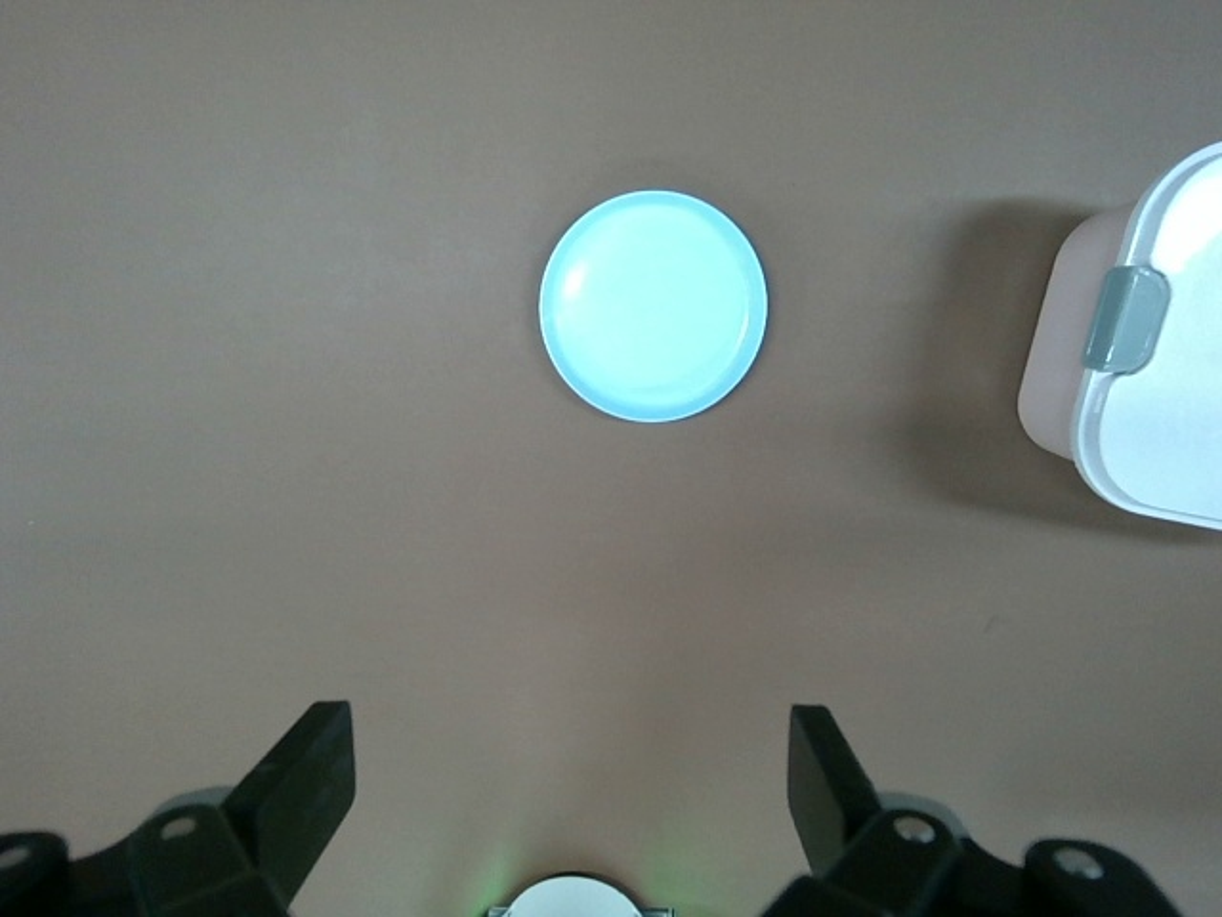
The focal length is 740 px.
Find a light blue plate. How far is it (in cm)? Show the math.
Pixel: (652, 308)
Edges: (653, 191), (653, 423)
Span in pixels = 423 - 191 = 232 px
Real span: about 18.6 cm
Distance from the camera = focal length * real span / span in pixels = 740 * 18.6 / 232 = 59.3 cm
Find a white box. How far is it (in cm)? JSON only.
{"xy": [1163, 430], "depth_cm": 47.2}
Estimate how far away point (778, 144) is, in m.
0.59
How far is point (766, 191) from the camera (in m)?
0.60
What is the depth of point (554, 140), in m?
0.60
